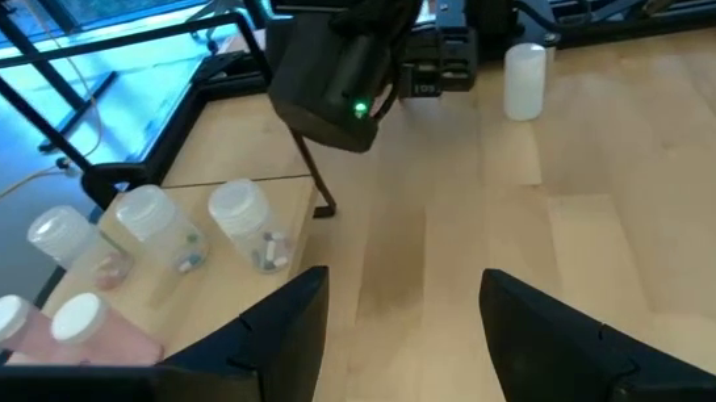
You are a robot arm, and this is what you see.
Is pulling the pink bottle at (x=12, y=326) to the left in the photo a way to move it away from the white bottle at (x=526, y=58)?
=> yes
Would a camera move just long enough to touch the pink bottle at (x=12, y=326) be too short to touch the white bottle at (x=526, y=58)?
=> yes
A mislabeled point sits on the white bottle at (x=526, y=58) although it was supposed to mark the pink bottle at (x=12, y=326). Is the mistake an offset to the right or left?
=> right
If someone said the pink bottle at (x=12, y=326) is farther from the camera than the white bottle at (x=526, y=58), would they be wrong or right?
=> wrong
